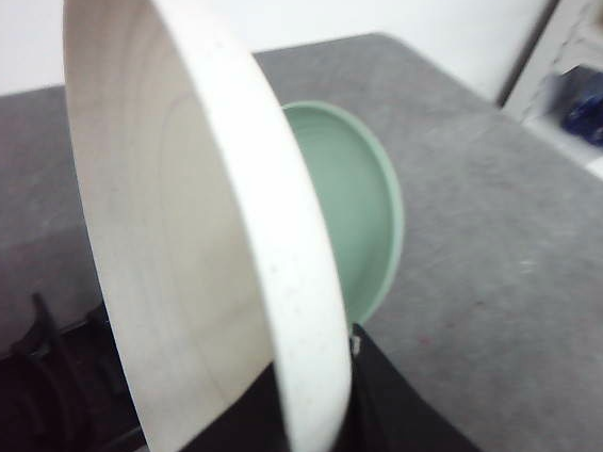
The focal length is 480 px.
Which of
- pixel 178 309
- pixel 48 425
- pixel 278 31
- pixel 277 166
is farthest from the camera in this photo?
pixel 278 31

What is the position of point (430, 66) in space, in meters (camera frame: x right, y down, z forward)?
(0.245, -0.302, 0.908)

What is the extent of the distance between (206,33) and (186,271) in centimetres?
12.8

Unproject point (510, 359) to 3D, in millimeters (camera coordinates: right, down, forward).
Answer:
(207, 133, 470)

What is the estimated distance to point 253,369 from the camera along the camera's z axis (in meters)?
0.165

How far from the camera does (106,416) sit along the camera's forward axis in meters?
0.342

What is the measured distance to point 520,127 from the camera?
2.649 feet

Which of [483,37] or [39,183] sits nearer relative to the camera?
[39,183]

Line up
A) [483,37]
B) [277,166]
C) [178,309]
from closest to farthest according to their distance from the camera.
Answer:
[277,166] → [178,309] → [483,37]

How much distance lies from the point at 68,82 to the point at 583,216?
67.0 centimetres

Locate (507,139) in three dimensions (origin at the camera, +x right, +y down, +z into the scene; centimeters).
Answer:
(33.5, -14.1, 77.3)

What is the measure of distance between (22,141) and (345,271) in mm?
405

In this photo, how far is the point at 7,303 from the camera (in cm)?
42.4

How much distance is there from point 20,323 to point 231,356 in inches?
12.33

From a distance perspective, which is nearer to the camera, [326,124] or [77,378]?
[77,378]

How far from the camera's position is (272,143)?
77 millimetres

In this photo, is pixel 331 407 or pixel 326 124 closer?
pixel 331 407

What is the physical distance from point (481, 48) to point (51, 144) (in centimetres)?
105.6

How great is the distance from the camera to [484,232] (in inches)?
23.51

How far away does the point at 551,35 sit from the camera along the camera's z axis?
1322 mm

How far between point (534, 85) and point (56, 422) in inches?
58.03

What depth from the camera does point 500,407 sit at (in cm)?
43.2

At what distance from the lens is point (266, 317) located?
0.236 ft
